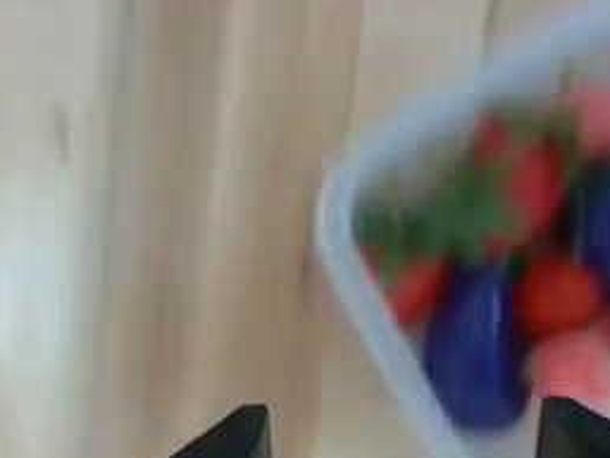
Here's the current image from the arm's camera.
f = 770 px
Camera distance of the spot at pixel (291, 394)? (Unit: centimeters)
26.1 centimeters
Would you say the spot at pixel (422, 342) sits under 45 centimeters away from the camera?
yes
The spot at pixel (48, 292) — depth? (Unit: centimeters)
25.1 centimeters
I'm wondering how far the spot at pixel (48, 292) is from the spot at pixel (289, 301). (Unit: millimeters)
78 millimeters
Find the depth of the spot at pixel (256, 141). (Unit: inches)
10.3 inches
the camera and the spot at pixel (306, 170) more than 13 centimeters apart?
yes
